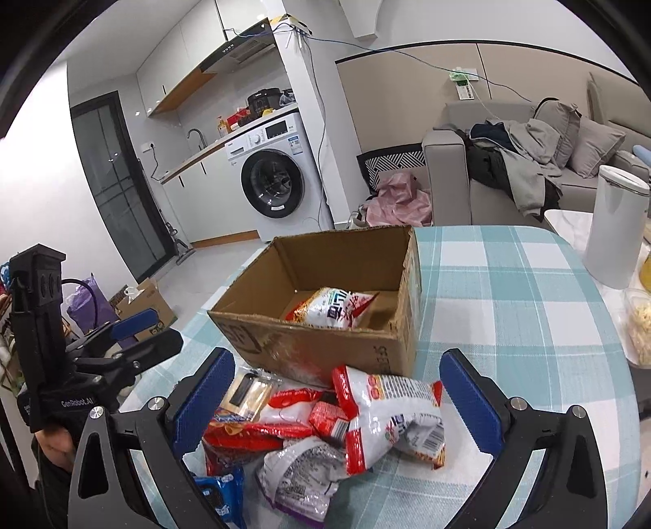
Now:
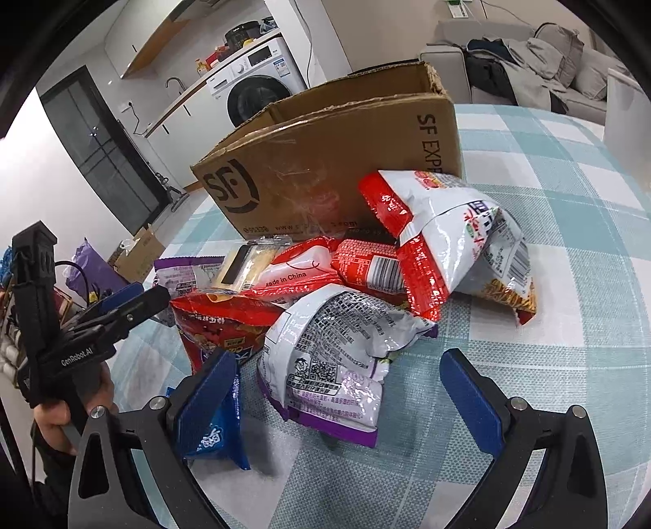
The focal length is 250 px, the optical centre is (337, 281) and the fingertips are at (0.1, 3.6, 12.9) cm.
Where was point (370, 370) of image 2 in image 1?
[326, 488]
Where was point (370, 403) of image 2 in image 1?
[323, 505]
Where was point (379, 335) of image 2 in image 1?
[333, 469]
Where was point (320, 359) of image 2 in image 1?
[296, 482]
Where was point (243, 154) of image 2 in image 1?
[250, 326]
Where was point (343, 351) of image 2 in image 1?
[311, 475]
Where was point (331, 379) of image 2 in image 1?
[301, 493]
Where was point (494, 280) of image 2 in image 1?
[411, 450]
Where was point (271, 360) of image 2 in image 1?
[268, 478]
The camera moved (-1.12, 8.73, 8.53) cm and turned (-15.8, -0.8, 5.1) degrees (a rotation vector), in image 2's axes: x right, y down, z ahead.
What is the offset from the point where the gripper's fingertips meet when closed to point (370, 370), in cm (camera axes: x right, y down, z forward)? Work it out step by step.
Same point in image 1: (326, 488)
Lens distortion: noticeable, but triangulation still works here
Without the rotation = (326, 488) rotated by (15.8, 0.8, -5.1) degrees = (344, 391)
Shift in x = 344 − 370 = -26 px
Pixels from centre = 344 − 337 = 7 px
Depth = (focal length × move right − pixels from centre × move ahead) ÷ shift = (250 × (-1.12) − 7 × 8.53) ÷ (-26) = (-280 − 59.71) ÷ (-26) = -339.71 ÷ (-26) = 13.1 cm
Right of the camera ≈ 1.9 cm
Down from the camera ≈ 5.0 cm
From the fingertips = (right, down, depth) − fingertips = (1.9, 5.0, 13.1) − (0.1, 3.6, 12.9) = (1.8, 1.4, 0.2) cm
If I closed now, would that point be between the fingertips? maybe
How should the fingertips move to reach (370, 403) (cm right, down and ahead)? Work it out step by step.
Same point in image 1: (323, 505)
Lens distortion: noticeable, but triangulation still works here
Without the rotation = (323, 505) rotated by (15.8, 0.8, -5.1) degrees = (342, 403)
Shift in x = 342 − 370 = -28 px
Pixels from centre = 342 − 337 = 5 px
Depth = (focal length × move right − pixels from centre × move ahead) ÷ shift = (250 × (-1.12) − 5 × 8.53) ÷ (-28) = (-280 − 42.65) ÷ (-28) = -322.65 ÷ (-28) = 11.5 cm
Right of the camera ≈ 1.7 cm
Down from the camera ≈ 6.2 cm
From the fingertips = (right, down, depth) − fingertips = (1.7, 6.2, 11.5) − (0.1, 3.6, 12.9) = (1.6, 2.6, -1.4) cm
If I closed now, would that point be between the fingertips? no
